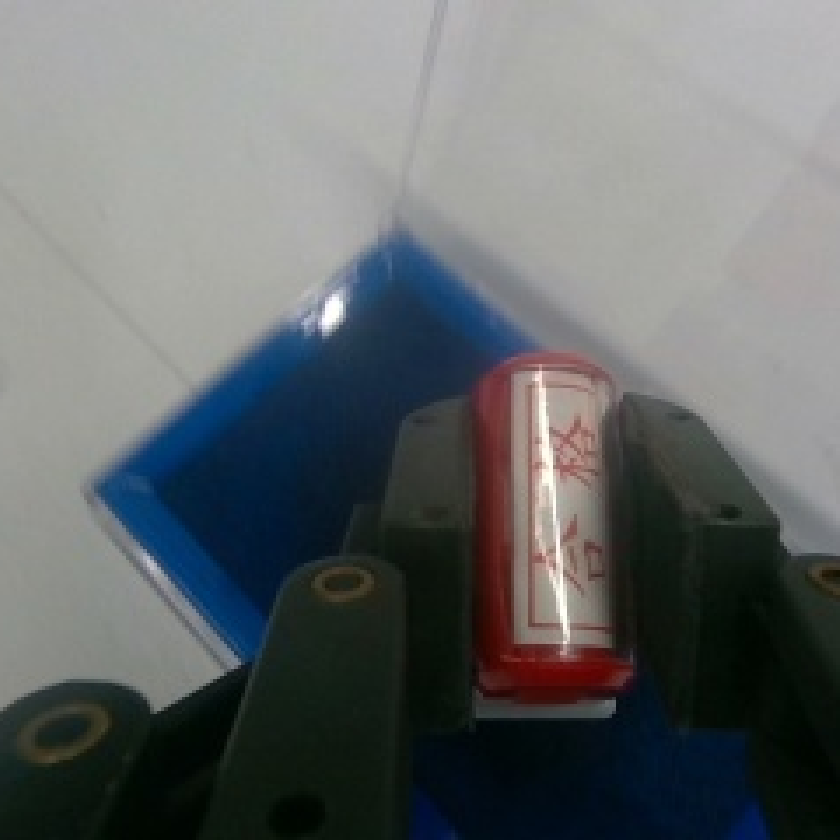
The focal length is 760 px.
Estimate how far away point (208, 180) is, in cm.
19.4
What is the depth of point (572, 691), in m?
0.09
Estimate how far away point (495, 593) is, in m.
0.09
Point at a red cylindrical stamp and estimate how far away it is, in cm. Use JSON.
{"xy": [547, 575], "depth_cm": 9.0}
